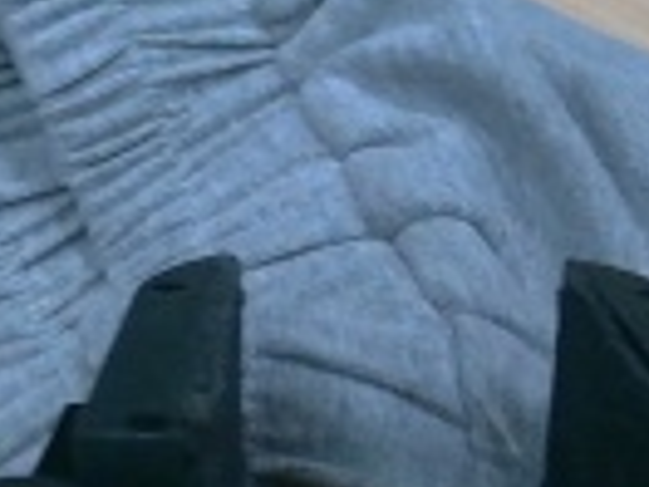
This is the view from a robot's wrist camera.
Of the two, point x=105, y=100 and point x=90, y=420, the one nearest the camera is point x=90, y=420.
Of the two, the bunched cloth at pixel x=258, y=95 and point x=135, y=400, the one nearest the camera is point x=135, y=400.
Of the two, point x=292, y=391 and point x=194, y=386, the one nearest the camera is point x=194, y=386.
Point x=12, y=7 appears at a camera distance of 17.5 centimeters.
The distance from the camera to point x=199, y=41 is 17.5 centimeters.
